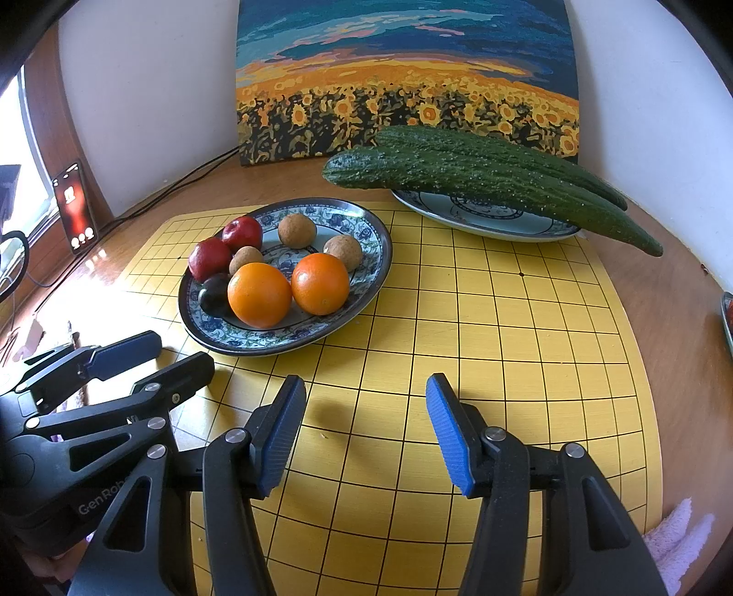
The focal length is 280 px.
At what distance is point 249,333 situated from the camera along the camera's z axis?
0.147m

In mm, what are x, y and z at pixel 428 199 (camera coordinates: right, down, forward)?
(51, -91, 222)

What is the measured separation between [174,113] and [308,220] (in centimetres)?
42.0

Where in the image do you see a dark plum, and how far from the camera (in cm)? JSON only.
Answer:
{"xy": [214, 294], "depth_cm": 14.1}

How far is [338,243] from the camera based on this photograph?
6.28 inches

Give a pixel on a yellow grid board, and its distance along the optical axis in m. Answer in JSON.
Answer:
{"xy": [504, 321], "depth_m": 0.147}

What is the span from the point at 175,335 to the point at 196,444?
8.1 centimetres

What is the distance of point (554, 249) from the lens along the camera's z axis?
18.6cm

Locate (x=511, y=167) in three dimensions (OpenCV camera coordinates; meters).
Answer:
(0.098, -0.095, 0.156)

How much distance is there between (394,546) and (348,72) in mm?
442

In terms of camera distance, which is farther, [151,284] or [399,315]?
[151,284]

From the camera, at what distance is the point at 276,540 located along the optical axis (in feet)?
0.275

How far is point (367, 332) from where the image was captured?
15.1 centimetres

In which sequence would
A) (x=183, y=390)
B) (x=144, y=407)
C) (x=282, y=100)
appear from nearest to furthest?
(x=144, y=407) → (x=183, y=390) → (x=282, y=100)

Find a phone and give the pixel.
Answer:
[76,206]

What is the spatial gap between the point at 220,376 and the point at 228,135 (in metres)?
0.452

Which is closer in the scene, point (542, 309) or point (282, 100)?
point (542, 309)

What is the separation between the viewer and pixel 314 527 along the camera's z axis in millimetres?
88

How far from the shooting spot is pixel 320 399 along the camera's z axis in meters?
0.127

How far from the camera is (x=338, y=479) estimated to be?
10.2 cm

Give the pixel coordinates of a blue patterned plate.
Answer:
[367, 239]
